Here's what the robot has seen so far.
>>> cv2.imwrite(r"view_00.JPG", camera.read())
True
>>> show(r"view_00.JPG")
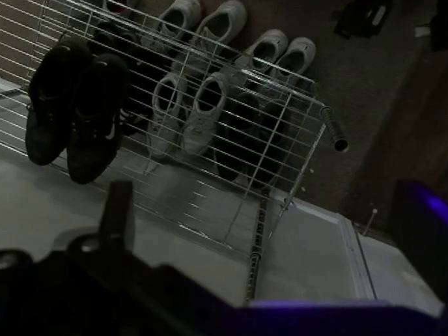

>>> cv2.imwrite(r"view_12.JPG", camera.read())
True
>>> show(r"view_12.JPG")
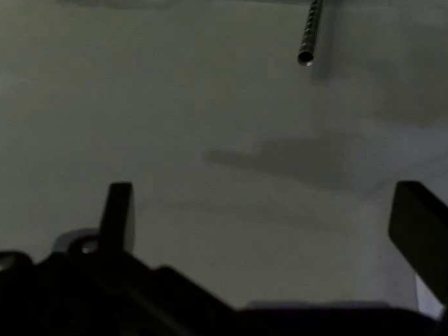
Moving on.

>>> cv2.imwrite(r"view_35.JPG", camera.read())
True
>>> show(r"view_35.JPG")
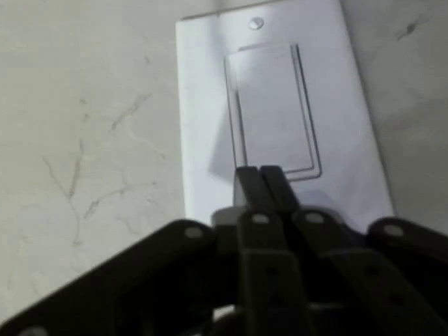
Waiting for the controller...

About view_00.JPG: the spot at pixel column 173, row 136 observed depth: 1.56 metres
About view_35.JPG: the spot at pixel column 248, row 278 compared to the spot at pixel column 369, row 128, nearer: The spot at pixel column 248, row 278
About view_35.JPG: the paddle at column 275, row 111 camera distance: 0.22 metres
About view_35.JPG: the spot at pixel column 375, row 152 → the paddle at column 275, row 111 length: 0.05 metres
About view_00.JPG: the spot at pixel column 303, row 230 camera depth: 1.53 metres
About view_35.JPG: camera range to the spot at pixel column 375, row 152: 0.20 metres
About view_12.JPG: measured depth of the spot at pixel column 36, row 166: 0.50 metres
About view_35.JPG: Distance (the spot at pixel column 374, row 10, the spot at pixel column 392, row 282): 0.17 metres
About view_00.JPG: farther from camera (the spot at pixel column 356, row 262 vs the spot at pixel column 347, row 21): The spot at pixel column 356, row 262
